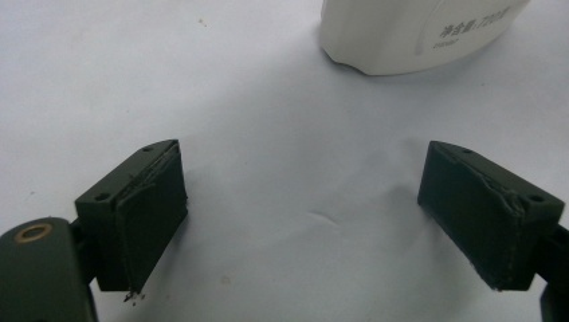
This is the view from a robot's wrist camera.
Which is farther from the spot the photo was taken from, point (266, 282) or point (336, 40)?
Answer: point (336, 40)
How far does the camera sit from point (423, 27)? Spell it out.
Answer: ten centimetres
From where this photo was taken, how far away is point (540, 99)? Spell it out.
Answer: twelve centimetres
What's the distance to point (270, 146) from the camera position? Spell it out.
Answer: eleven centimetres
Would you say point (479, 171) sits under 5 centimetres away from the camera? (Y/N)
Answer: N
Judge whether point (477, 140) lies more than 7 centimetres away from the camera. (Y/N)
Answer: Y
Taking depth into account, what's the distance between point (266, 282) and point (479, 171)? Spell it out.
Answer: seven centimetres
